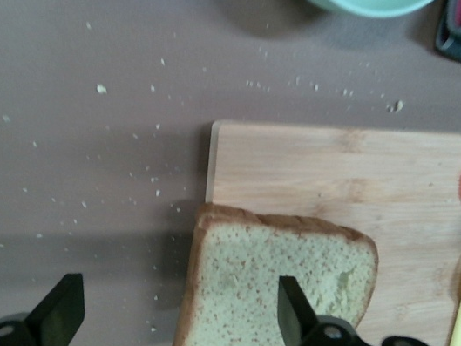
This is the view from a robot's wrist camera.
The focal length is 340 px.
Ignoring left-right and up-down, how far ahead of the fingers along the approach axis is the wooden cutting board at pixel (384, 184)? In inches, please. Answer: approximately 3.5 inches
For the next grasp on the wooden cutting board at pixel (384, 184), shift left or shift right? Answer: right
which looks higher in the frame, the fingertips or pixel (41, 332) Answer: the fingertips
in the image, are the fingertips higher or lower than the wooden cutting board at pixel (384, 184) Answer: lower
